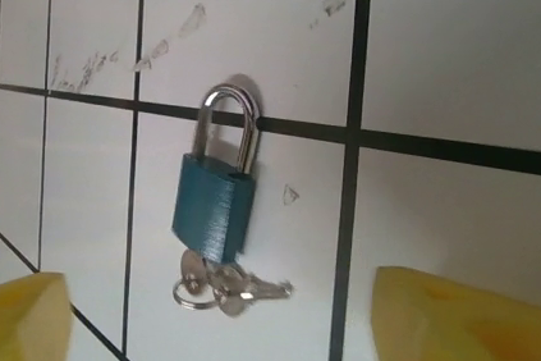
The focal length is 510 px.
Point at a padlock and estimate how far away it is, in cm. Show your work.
Position in the image: (215, 188)
Opposite edges: (205, 257), (232, 85)
Size in the image = sqrt((232 - 205)^2 + (257 - 85)^2) = 174 px
Actual size: about 4.9 cm
Depth = focal length * actual size / size in the image = 510 * 4.9 / 174 = 14.4 cm
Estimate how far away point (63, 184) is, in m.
0.250
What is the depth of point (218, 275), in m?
0.148
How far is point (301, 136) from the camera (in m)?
0.126
